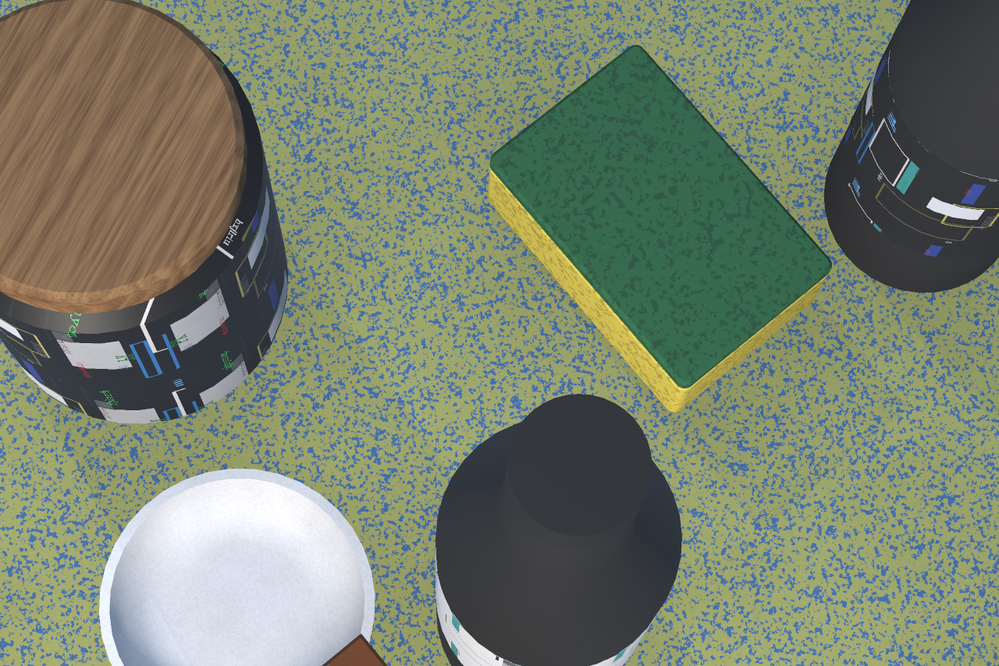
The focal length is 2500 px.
What's the z-distance of the bottle at column 556, row 541 from the camera? Measure in cm. Roughly is fine. Tell me briefly.
53cm.
The sponge at column 655, row 227 — depth? Measure in cm. Roughly is fine. Answer in a sentence.
It's roughly 73cm from the lens.
Check whether the point at column 639, row 221 lies at a greater depth than the jar at column 131, row 213.
yes
